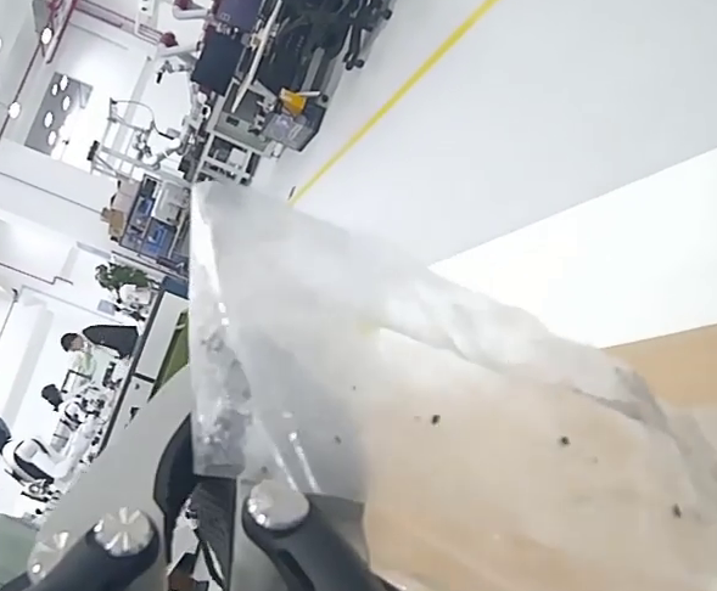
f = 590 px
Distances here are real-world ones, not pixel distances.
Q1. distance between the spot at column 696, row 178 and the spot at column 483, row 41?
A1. 2.34 m

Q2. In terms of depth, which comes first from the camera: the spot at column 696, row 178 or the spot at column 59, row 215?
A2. The spot at column 696, row 178

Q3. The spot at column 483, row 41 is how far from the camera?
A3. 2.63 m

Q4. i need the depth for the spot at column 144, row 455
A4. 0.09 m

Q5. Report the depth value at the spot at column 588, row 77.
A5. 1.91 m

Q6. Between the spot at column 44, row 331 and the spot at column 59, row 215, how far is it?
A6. 1.57 m

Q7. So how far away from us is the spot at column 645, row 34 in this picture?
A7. 1.76 m

